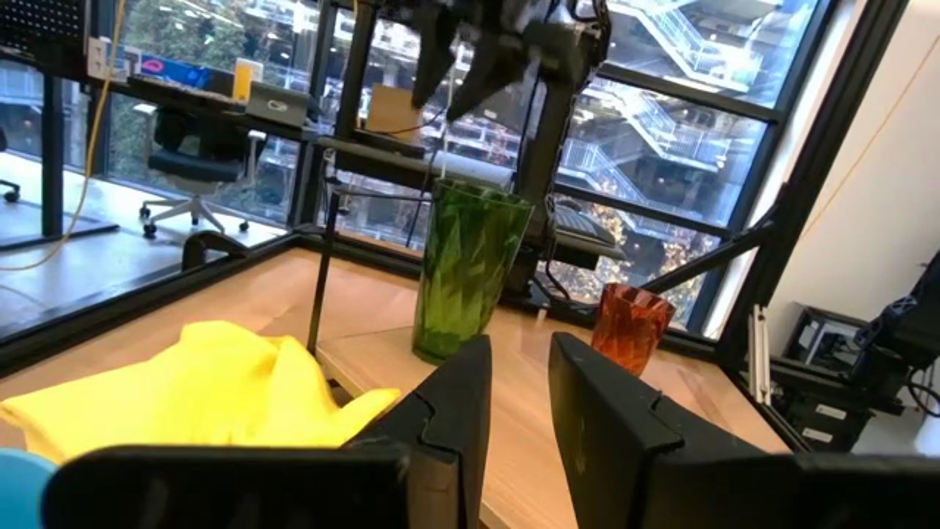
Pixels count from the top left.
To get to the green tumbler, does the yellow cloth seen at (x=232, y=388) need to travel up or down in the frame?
up
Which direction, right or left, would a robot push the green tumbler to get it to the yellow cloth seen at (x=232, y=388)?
left
